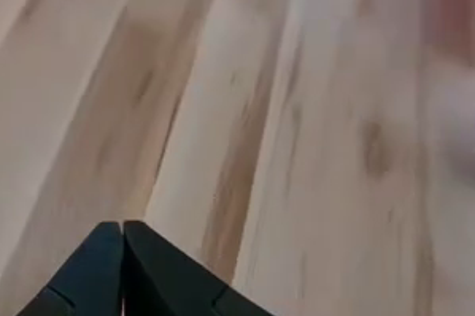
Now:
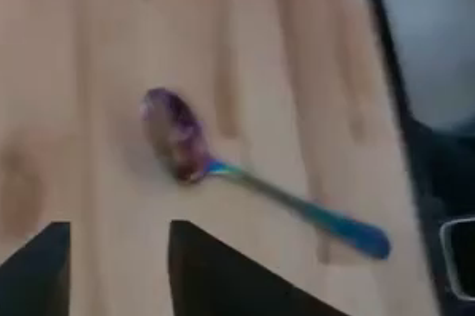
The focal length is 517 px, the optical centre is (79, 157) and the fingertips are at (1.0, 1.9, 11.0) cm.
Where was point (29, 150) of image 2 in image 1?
[381, 127]
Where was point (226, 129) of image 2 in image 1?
out of view
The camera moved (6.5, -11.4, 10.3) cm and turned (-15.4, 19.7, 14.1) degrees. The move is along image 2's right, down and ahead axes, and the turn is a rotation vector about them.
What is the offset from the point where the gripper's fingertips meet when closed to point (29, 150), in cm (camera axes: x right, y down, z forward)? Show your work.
Same point in image 1: (381, 127)
Lens distortion: small
Corrected for the turn = (381, 127) rotated by (15.4, -19.7, -14.1) degrees = (157, -54)
Shift in y = -54 - 150 = -204 px
Pixels from centre = -54 - 157 = -211 px
Depth = (focal length * move down - pixels from centre * move ahead) / shift = (517 * (-11.4) - (-211) * 10.3) / (-204) = (-5893.8 - (-2173.3)) / (-204) = -3720.5 / (-204) = 18.2 cm
Right of the camera = (x - centre x) * depth / focal length = (29 - 79) * 18.2 / 517 = -1.8 cm
Down from the camera = (y - centre y) * depth / focal length = (150 - 157) * 18.2 / 517 = -0.2 cm
Offset = (right, down, depth) - fingertips = (-1.8, -0.2, 18.2) - (1.0, 1.9, 11.0) = (-2.8, -2.1, 7.2) cm
Between the fingers? no
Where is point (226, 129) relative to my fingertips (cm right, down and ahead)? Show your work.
Same point in image 1: out of view, so can't triangulate
Depth by eye ≈ 23.9 cm
Right of the camera = (x - centre x) * depth / focal length = (226 - 79) * 23.9 / 517 = 6.8 cm
Down from the camera = (y - centre y) * depth / focal length = (129 - 157) * 23.9 / 517 = -1.3 cm
Offset = (right, down, depth) - fingertips = (6.8, -1.3, 23.9) - (1.0, 1.9, 11.0) = (5.8, -3.2, 12.9) cm
Between the fingers? no
